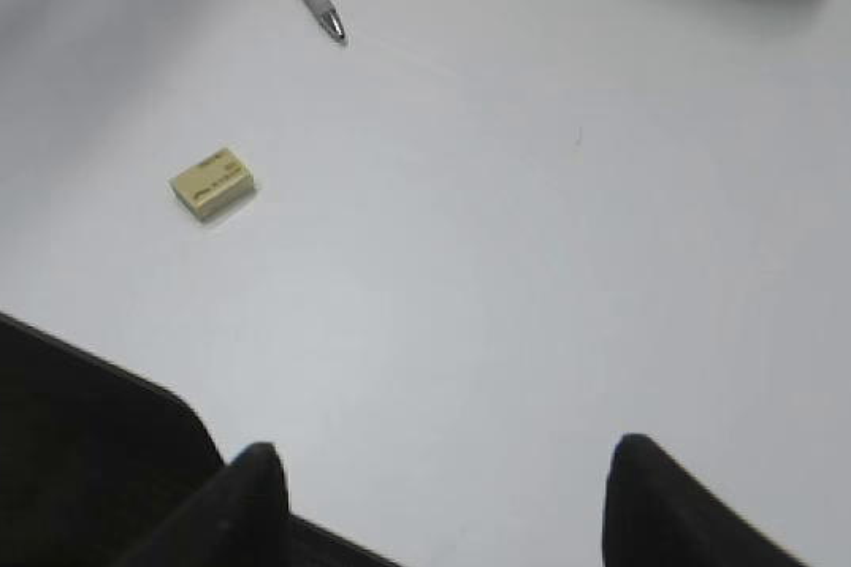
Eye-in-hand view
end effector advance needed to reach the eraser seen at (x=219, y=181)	26.6 centimetres
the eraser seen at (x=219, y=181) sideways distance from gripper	left 10.4 centimetres
